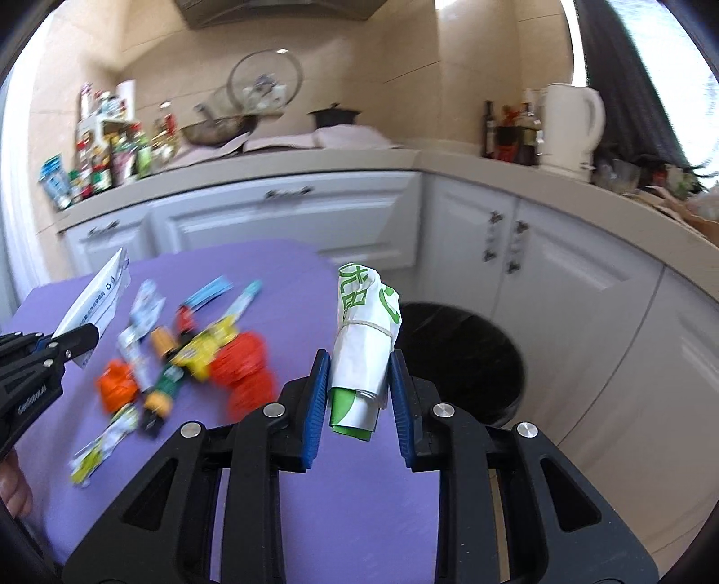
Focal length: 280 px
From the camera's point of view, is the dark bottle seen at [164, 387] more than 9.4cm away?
yes
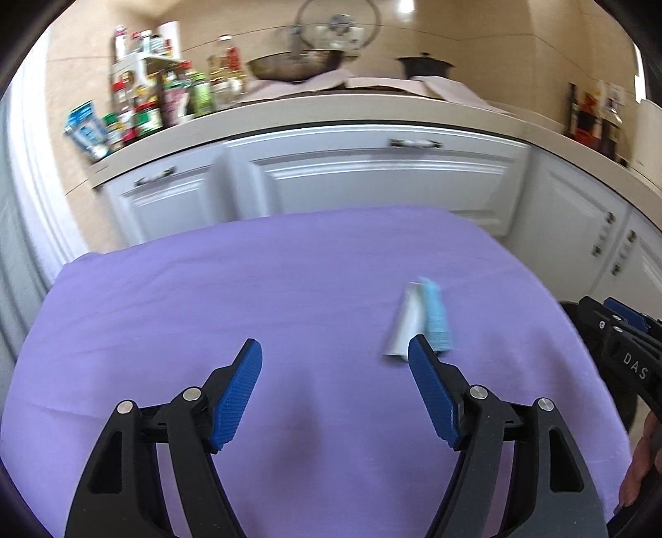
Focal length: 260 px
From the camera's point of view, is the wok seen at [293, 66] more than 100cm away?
no
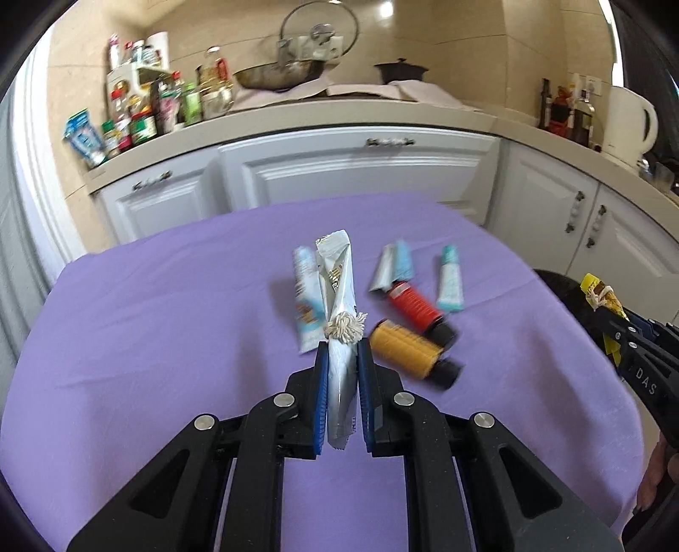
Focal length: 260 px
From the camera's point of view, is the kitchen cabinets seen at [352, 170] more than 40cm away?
yes
